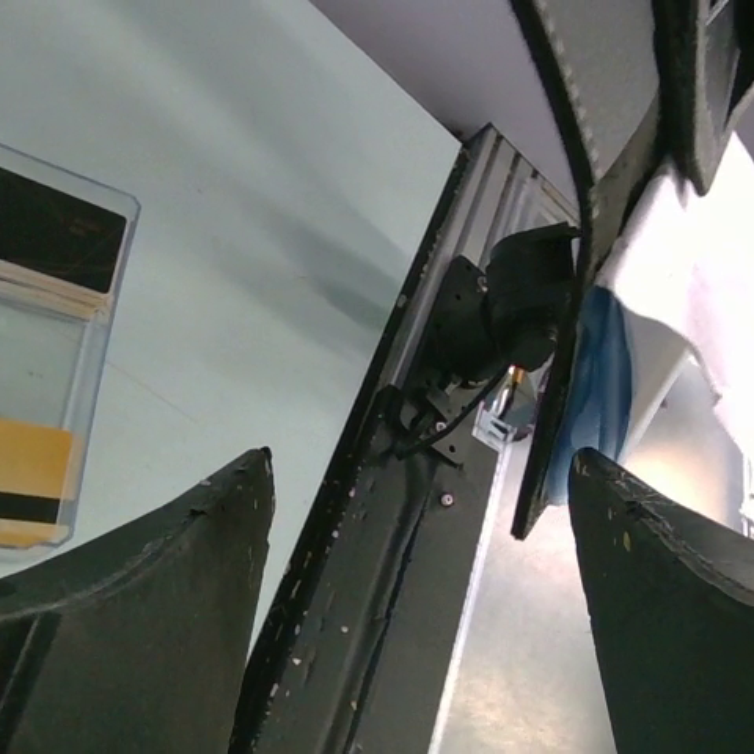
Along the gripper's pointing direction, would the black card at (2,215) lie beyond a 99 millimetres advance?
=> Yes.
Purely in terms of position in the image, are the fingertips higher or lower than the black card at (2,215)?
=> Lower.
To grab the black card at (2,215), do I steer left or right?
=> Left.
